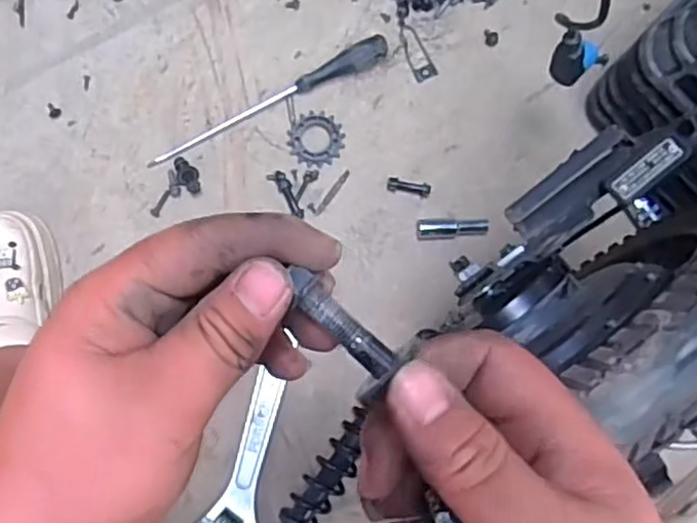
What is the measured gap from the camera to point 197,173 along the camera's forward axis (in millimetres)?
801

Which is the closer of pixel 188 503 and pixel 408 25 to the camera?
pixel 188 503

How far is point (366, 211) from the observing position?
812mm

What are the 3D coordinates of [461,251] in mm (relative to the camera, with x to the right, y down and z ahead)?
(126, -11, 805)

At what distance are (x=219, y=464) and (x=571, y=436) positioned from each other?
24.24 inches

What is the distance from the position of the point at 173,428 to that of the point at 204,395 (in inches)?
0.53

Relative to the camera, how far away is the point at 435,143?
0.828 meters

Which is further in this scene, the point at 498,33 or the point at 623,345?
the point at 498,33

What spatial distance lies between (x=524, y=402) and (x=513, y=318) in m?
0.335

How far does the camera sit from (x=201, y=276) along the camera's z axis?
21.7 cm

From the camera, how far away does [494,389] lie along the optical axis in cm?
23.4

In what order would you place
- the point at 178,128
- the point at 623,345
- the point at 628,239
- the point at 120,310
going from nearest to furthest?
the point at 120,310, the point at 623,345, the point at 628,239, the point at 178,128

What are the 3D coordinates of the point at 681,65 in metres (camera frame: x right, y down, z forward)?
(0.306, -0.182, 0.687)

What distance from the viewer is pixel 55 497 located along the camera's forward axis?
188 millimetres

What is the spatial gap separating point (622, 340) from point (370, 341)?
0.827ft

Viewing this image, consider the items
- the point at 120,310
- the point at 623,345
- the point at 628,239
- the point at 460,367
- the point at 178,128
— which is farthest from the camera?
the point at 178,128

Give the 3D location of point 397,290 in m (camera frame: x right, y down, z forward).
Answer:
(0.055, 0.033, 0.811)

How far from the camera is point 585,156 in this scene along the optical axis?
574mm

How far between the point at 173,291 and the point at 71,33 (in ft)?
2.400

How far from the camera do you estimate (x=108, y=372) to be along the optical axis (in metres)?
0.196

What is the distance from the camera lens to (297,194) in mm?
808

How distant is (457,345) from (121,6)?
75.1cm

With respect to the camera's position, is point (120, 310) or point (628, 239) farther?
point (628, 239)
